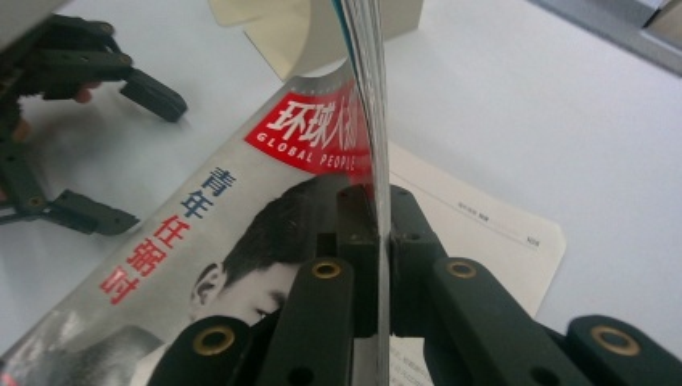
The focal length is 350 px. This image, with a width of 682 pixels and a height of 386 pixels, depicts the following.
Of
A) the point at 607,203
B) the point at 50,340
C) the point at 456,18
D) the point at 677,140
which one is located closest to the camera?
the point at 50,340

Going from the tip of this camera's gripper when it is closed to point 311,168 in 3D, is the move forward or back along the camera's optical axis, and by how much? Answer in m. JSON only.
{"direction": "forward", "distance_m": 0.121}

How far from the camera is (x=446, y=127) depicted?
0.842 ft

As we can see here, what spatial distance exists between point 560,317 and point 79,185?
1.006ft

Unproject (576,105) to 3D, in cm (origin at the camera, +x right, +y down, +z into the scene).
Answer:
(18.4, -6.8, 27.0)

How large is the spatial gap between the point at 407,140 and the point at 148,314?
194 mm

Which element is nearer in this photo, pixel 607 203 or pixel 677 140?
pixel 607 203

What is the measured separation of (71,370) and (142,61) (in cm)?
23.6

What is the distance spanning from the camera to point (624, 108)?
269 mm

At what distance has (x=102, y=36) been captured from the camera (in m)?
0.22

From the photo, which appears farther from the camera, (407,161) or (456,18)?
(456,18)

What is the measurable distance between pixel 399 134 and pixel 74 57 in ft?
0.69

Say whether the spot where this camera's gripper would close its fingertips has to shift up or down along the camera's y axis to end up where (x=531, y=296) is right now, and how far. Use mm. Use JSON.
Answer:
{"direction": "down", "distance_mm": 52}

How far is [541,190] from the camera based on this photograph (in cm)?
23.0

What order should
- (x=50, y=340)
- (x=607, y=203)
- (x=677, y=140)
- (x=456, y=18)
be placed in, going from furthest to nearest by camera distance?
(x=456, y=18)
(x=677, y=140)
(x=607, y=203)
(x=50, y=340)

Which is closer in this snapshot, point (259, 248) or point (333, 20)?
point (259, 248)

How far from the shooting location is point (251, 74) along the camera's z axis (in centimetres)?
28.6

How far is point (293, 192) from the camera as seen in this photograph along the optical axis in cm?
22.5

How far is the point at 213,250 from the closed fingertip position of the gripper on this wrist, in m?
0.13

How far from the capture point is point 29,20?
18.2cm

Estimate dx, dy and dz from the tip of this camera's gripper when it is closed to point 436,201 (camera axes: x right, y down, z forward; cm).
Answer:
(5.3, -0.1, 11.3)

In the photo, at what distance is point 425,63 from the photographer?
0.29 metres

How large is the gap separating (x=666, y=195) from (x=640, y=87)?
105mm

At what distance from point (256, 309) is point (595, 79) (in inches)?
12.41

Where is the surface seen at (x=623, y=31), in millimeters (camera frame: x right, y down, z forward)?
(1106, -631, 1358)

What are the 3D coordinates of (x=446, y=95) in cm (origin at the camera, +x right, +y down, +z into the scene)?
(8.3, -7.6, 27.4)

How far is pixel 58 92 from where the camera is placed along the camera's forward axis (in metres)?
0.21
